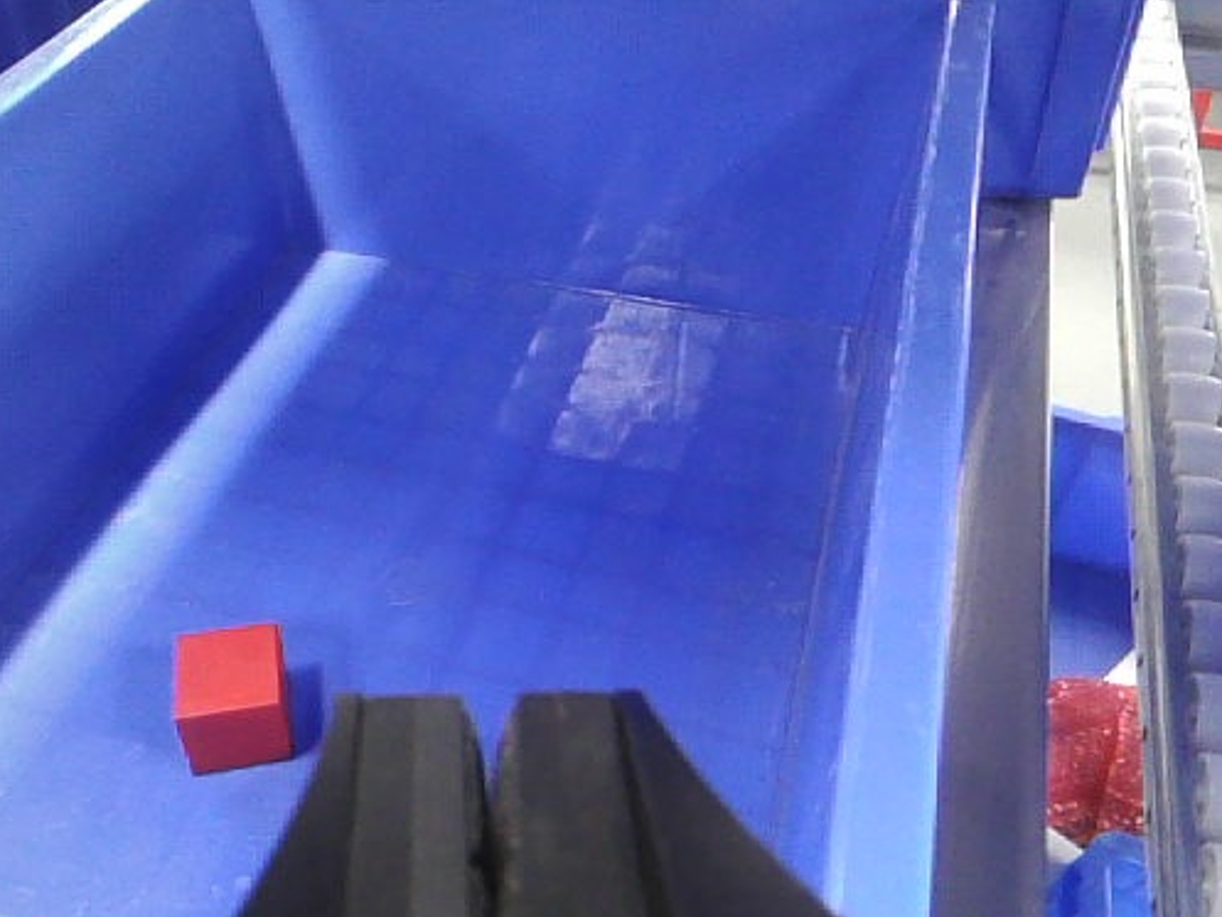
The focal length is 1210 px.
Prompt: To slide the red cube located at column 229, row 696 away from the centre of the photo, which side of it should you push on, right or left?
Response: right

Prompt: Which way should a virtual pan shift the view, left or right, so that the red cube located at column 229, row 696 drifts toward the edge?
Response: right

